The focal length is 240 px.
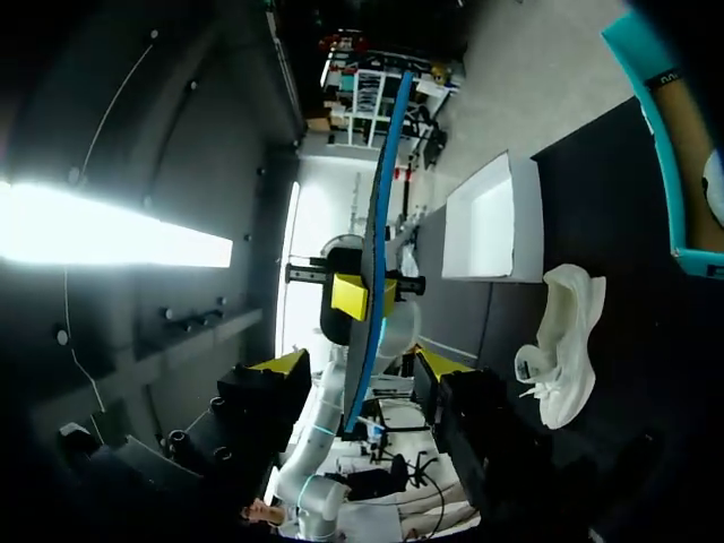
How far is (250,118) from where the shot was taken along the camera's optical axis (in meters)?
3.400

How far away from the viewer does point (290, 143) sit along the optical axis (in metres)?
4.742

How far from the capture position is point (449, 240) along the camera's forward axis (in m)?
0.783

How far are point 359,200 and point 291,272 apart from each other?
473.9 centimetres

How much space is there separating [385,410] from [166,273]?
3.068 meters

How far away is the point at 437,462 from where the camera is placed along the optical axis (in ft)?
6.361

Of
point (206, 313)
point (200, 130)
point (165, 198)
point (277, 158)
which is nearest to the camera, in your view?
point (165, 198)

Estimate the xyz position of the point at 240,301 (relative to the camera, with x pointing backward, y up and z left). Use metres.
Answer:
(-4.455, -0.712, 2.563)

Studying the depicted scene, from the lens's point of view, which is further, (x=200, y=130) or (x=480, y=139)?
(x=200, y=130)

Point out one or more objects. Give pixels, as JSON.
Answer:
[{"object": "insole", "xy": [373, 226]}]

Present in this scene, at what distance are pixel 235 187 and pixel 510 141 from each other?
4.151 meters

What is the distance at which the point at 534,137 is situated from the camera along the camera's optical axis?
47.75 inches

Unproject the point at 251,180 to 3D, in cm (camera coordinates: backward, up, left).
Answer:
(-422.0, 173.7, 226.5)

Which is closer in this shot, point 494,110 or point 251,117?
point 494,110

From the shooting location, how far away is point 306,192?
4929 mm

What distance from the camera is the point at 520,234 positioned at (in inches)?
16.28

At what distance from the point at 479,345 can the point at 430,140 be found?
3602mm

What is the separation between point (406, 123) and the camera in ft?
11.638
